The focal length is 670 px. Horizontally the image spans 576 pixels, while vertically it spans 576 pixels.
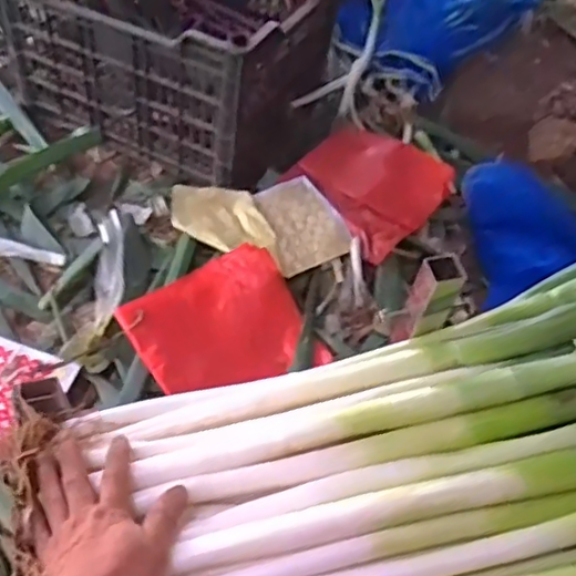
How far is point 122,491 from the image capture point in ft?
1.571

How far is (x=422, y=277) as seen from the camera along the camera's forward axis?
56.4 cm

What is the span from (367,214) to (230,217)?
212 millimetres

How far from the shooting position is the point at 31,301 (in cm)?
97.7

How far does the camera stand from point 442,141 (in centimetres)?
128.7

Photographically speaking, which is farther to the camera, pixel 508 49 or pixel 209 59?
pixel 508 49

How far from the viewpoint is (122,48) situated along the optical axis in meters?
1.048

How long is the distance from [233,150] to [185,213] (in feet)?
0.381

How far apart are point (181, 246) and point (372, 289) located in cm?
29.5

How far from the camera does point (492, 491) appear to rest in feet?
1.513

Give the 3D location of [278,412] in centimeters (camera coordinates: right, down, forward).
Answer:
(-0.8, 10.3, 55.0)

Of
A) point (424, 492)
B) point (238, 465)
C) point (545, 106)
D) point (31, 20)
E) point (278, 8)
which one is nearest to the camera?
point (424, 492)

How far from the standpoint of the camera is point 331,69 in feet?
4.528

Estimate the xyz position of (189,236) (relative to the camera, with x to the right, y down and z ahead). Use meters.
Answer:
(-0.152, -0.076, 1.037)

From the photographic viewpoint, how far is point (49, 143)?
1181 millimetres

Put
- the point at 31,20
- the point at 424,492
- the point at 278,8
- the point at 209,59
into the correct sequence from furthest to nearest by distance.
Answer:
the point at 278,8 > the point at 31,20 > the point at 209,59 > the point at 424,492

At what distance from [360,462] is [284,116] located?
0.754m

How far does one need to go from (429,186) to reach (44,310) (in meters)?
0.637

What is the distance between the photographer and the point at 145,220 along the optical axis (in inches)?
43.06

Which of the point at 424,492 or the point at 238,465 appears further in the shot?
the point at 238,465

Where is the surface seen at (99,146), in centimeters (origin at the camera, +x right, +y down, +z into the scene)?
(-33.3, -24.3, 119.0)

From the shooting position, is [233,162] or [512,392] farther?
[233,162]

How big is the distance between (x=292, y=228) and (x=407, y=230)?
0.590 ft
